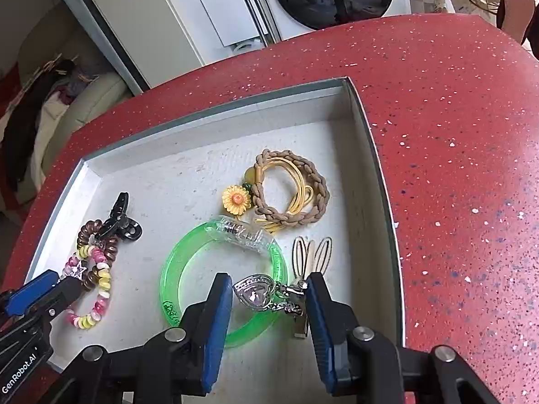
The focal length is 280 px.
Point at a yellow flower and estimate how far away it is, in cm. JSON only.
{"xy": [234, 199], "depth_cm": 17.3}
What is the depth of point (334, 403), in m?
0.103
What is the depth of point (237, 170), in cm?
20.8
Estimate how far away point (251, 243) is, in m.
0.154
